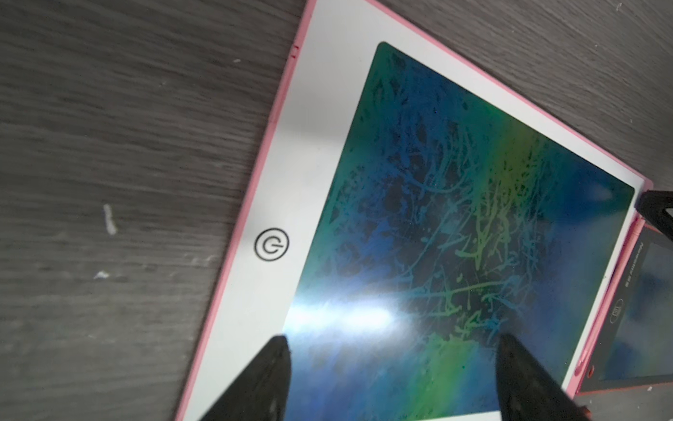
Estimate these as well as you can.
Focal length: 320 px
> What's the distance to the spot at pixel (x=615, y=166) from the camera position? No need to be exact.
The camera is 199 millimetres from the spot at pixel (x=615, y=166).
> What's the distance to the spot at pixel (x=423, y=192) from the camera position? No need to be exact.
The camera is 150 millimetres from the spot at pixel (x=423, y=192).
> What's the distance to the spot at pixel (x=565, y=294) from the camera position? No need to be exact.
The camera is 216 millimetres from the spot at pixel (x=565, y=294).
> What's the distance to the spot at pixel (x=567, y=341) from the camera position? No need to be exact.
The camera is 233 millimetres from the spot at pixel (x=567, y=341).
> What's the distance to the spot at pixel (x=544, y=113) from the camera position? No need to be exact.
The camera is 163 millimetres from the spot at pixel (x=544, y=113).
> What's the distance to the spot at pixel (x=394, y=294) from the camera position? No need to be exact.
The camera is 161 millimetres from the spot at pixel (x=394, y=294).
